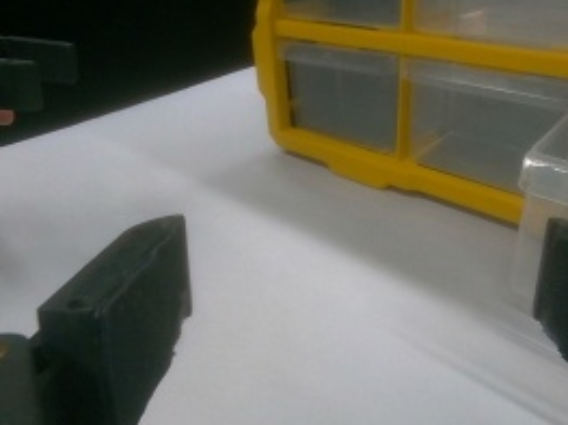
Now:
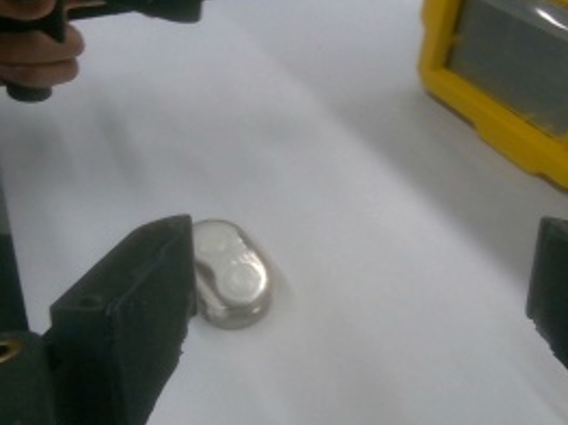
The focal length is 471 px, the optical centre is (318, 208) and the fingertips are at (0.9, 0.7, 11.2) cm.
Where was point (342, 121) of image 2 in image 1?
[213, 189]
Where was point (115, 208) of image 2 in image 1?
out of view
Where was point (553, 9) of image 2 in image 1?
[350, 54]
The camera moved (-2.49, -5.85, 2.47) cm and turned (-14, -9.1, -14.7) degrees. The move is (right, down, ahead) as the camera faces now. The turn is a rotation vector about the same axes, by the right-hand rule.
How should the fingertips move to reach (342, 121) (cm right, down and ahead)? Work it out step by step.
In image 1: (213, 189)
Lens distortion: small
With the camera's turn undone = (213, 189) rotated by (14, 9.1, 14.7) degrees = (309, 55)
Shift in y = 55 - 121 = -66 px
Pixels from centre = 55 - 208 = -153 px
Depth = (focal length * move down - pixels from centre * move ahead) / shift = (471 * (-5.85) - (-153) * 2.47) / (-66) = (-2755.35 - (-377.91)) / (-66) = -2377.44 / (-66) = 36.0 cm
Right of the camera = (x - centre x) * depth / focal length = (342 - 318) * 36.0 / 471 = 1.8 cm
Down from the camera = (y - centre y) * depth / focal length = (121 - 208) * 36.0 / 471 = -6.6 cm
From the fingertips = (right, down, depth) - fingertips = (1.8, -6.6, 36.0) - (0.9, 0.7, 11.2) = (0.9, -7.3, 24.8) cm
Would the fingertips close on that exact spot? no
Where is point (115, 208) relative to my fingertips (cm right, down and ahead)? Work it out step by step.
In image 1: out of view, so can't triangulate
Depth by eye ~ 28.9 cm
Right of the camera = (x - centre x) * depth / focal length = (115 - 318) * 28.9 / 471 = -12.5 cm
Down from the camera = (y - centre y) * depth / focal length = (208 - 208) * 28.9 / 471 = 0.0 cm
From the fingertips = (right, down, depth) - fingertips = (-12.5, 0.0, 28.9) - (0.9, 0.7, 11.2) = (-13.4, -0.7, 17.7) cm
Would the fingertips close on that exact spot? no
